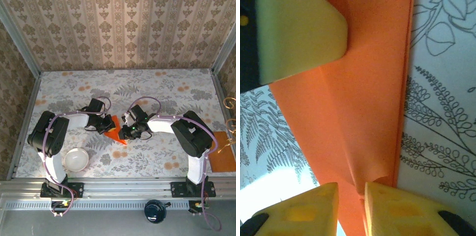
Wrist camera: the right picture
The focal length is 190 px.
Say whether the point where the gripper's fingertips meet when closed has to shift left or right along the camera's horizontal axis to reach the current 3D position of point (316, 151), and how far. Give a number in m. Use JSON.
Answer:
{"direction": "left", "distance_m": 0.021}

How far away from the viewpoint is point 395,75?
2.79 inches

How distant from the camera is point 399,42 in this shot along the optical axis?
0.222 feet

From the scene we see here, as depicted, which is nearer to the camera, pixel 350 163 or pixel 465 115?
pixel 465 115

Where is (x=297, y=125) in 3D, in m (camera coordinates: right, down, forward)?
(-0.037, 0.004, 0.115)

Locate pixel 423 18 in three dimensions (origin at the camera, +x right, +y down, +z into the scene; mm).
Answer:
(21, -33, 63)

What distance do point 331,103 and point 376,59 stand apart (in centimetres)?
3.1

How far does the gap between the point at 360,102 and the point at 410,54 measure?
2.8cm

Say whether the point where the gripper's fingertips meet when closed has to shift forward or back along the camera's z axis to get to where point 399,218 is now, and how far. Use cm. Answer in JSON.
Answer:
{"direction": "back", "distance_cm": 3.3}

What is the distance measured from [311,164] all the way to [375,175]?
0.05 metres

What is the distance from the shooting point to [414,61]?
6.8 cm

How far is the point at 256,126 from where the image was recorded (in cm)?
15.9

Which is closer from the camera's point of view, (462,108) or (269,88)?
(462,108)

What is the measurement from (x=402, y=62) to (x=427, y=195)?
2.04 inches

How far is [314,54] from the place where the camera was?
65 millimetres

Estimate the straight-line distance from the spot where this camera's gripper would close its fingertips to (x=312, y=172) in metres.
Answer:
0.04

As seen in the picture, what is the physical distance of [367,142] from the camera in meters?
0.09

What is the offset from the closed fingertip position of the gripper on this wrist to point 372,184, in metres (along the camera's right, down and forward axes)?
(0.009, -0.006, -0.008)

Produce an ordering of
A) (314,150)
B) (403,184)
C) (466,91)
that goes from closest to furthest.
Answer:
1. (466,91)
2. (403,184)
3. (314,150)

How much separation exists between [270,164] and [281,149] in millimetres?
28

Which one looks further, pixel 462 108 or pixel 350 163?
pixel 350 163

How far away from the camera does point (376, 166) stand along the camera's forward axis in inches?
3.38

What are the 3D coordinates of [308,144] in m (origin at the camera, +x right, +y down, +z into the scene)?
(-0.030, 0.016, 0.113)

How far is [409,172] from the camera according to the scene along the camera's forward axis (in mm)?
79

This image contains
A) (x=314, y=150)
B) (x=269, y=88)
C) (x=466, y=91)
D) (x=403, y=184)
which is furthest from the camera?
(x=269, y=88)

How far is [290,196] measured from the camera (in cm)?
14.7
